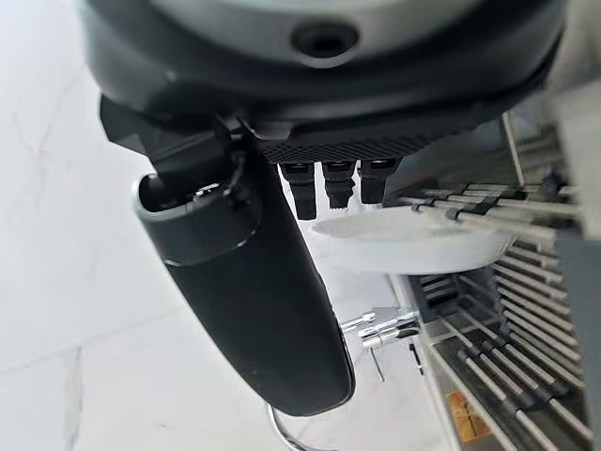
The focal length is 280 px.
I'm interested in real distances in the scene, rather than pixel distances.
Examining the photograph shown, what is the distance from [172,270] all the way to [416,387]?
2.228 ft

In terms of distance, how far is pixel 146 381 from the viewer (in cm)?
56.5

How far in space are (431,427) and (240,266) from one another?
747 millimetres

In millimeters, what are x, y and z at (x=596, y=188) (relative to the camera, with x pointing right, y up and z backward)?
(102, 16, -96)

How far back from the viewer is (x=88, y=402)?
1.865ft

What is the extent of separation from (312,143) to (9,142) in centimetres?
73.8

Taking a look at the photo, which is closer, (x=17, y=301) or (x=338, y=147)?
(x=338, y=147)

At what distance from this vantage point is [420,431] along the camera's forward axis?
2.017 ft

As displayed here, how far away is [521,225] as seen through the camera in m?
0.165

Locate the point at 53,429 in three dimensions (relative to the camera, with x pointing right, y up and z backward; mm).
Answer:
(-510, -403, -573)

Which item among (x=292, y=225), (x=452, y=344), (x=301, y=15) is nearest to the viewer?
(x=301, y=15)

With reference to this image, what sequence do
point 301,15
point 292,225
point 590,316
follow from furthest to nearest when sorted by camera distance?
point 590,316, point 292,225, point 301,15

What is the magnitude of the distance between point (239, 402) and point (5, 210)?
593 millimetres

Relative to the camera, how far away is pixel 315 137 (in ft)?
0.196

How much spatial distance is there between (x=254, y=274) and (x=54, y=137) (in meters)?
0.671

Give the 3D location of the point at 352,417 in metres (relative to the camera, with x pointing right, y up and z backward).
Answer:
(0.115, -0.396, -0.614)

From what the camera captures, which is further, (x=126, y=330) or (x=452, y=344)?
(x=126, y=330)

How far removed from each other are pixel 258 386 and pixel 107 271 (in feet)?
1.926

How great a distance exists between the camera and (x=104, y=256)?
1.787ft

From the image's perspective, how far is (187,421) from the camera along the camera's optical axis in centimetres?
57.4

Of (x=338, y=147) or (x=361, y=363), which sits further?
(x=361, y=363)

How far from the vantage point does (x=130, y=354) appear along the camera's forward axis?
560mm

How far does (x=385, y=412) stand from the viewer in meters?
0.610
